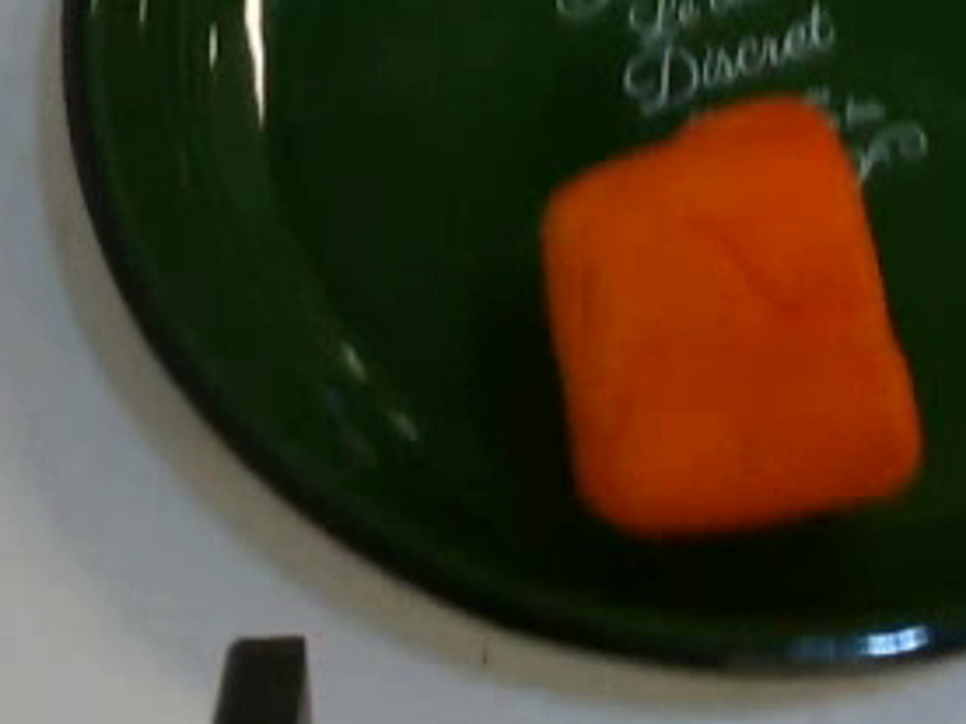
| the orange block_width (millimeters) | 49 |
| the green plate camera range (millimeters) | 387 |
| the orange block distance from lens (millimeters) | 310 |
